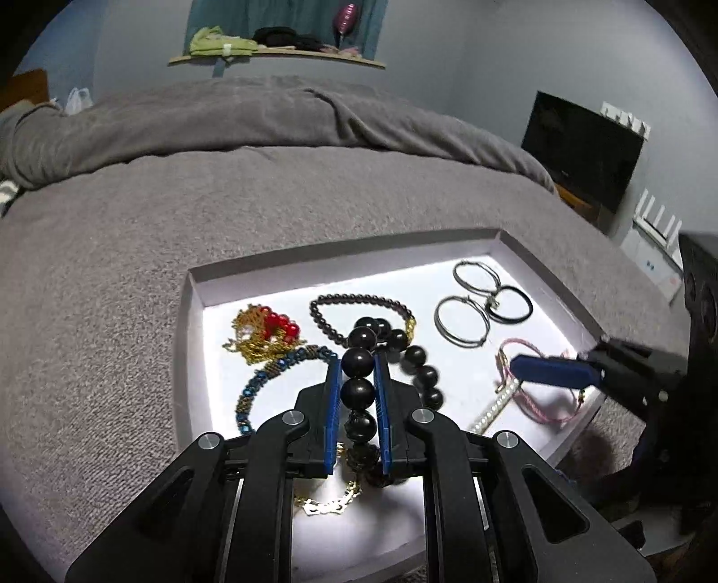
**Question:** How far from the camera would you say the white tray near (x=341, y=263) is in centimeters? Digits only.
**Answer:** 20.6

**Question:** Depth reading at the point at (x=461, y=339) in centimeters? Digits only.
**Answer:** 18.5

**Question:** Tell me if the point at (x=336, y=284) is nearer to the camera than 30 cm. (Y/N)
**Answer:** Y

**Question:** distance camera the pearl hairpin near (x=492, y=406)
I need it in centimeters. Digits only.
**Answer:** 14.8

**Question:** Estimate the distance between the camera and the point at (x=557, y=268). I need it in centimeters. Digits only.
**Answer:** 30.0

